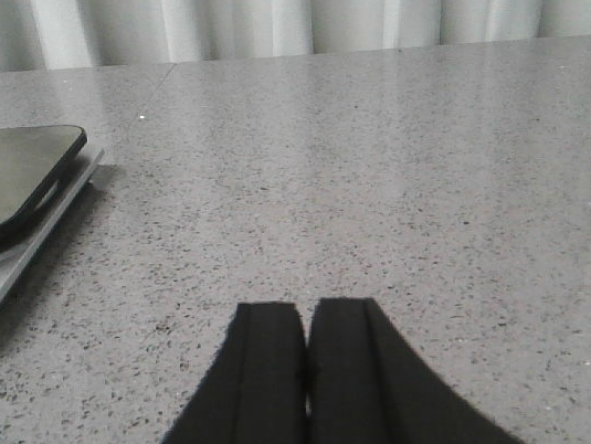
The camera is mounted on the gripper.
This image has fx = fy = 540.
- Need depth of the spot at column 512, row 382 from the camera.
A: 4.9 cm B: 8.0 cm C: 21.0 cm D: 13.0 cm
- C
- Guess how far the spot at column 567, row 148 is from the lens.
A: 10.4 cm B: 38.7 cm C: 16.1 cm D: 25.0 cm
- B
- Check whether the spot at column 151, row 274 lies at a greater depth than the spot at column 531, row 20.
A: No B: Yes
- A
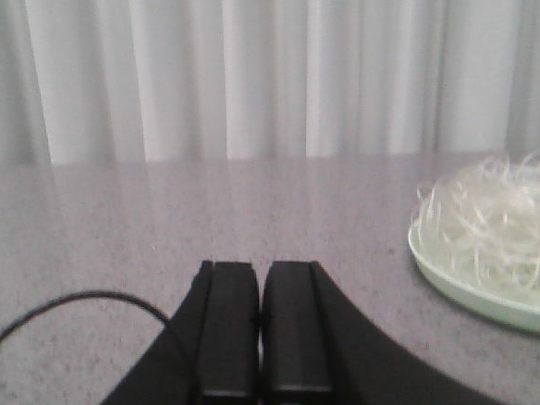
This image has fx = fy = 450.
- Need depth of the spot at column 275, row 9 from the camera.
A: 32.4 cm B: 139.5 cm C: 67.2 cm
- C
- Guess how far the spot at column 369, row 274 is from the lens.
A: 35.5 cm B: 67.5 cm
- A
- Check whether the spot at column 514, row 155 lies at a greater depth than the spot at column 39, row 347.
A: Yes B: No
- A
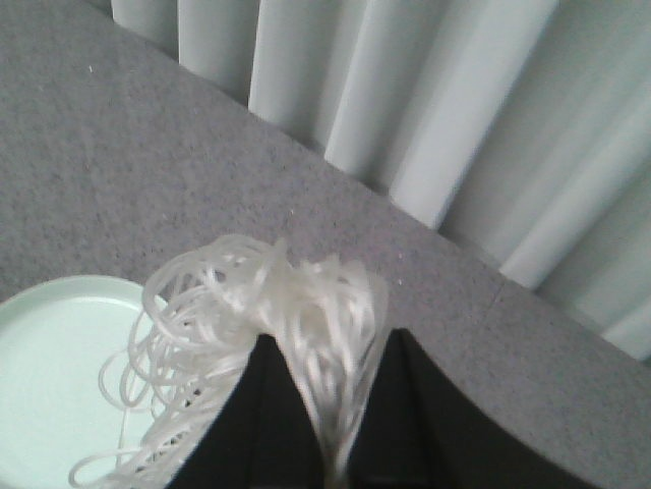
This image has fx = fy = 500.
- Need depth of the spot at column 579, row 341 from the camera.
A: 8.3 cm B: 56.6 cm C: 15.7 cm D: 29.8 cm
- B
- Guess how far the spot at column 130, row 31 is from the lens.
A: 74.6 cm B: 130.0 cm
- A
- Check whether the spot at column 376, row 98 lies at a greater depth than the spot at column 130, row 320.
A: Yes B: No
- A
